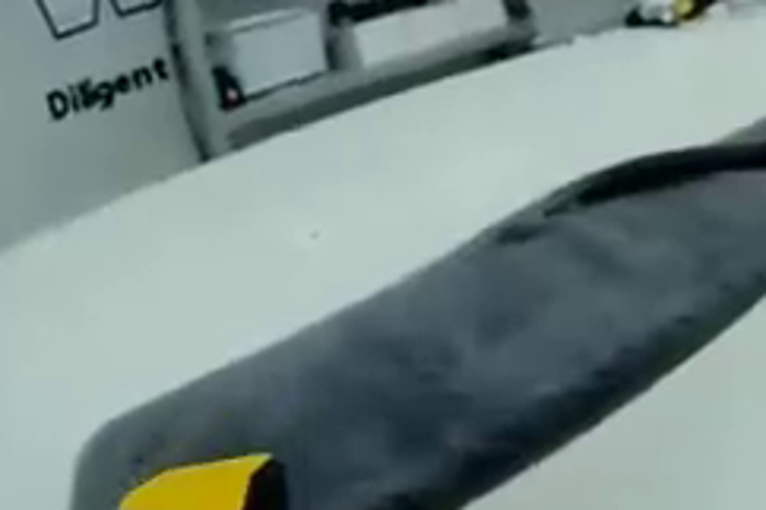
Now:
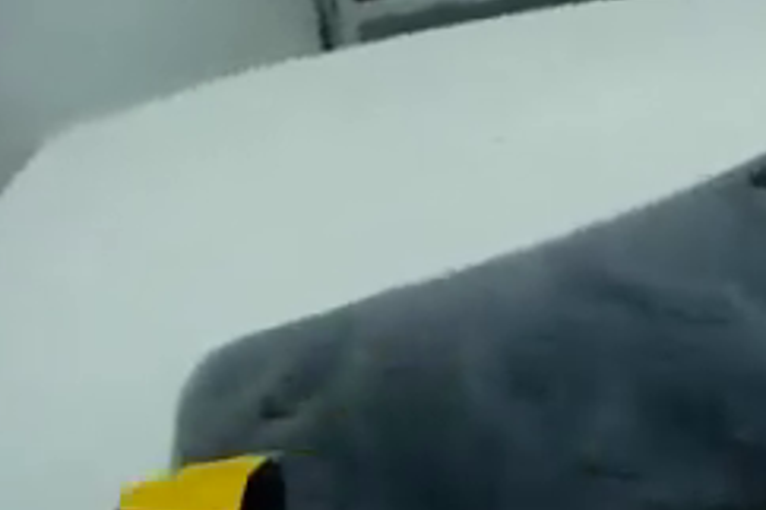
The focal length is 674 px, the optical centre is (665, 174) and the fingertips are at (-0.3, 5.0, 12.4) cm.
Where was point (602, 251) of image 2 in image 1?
[383, 313]
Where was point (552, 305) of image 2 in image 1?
[336, 361]
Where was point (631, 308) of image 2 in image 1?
[394, 356]
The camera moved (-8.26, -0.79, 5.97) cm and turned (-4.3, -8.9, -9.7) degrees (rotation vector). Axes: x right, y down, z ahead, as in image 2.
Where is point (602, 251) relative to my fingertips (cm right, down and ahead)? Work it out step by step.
Match in image 1: (383, 313)
Lens distortion: too large to triangulate
Depth by eye ~ 30.8 cm
Right of the camera = (x - centre x) * depth / focal length = (602 - 665) * 30.8 / 674 = -2.9 cm
Down from the camera = (y - centre y) * depth / focal length = (251 - 174) * 30.8 / 674 = 3.5 cm
From the fingertips = (right, down, depth) - fingertips = (-2.9, 3.5, 30.8) - (-0.3, 5.0, 12.4) = (-2.6, -1.5, 18.4) cm
If I closed now, would that point be between the fingertips? no
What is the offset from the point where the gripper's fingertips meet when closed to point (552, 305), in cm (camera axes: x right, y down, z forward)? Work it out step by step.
Match in image 1: (336, 361)
Lens distortion: too large to triangulate
Depth by eye ~ 26.9 cm
Right of the camera ~ -4.6 cm
Down from the camera ~ 5.4 cm
From the fingertips = (right, down, depth) - fingertips = (-4.6, 5.4, 26.9) - (-0.3, 5.0, 12.4) = (-4.3, 0.4, 14.5) cm
If I closed now, would that point be between the fingertips? no
